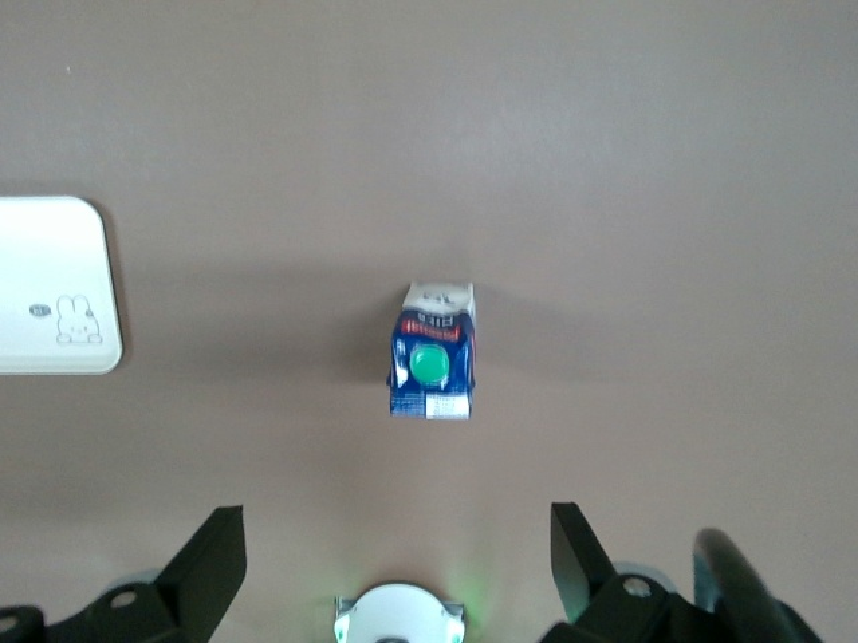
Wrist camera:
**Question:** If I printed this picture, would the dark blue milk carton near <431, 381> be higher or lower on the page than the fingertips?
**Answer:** In the picture, the dark blue milk carton near <431, 381> appears higher than the fingertips.

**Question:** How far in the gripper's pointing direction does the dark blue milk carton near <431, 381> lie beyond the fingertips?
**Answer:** 26.1 cm along the approach axis.

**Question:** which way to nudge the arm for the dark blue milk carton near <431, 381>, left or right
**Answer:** Right, that's it.

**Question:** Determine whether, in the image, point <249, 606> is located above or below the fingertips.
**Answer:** In the image, point <249, 606> is below the fingertips.

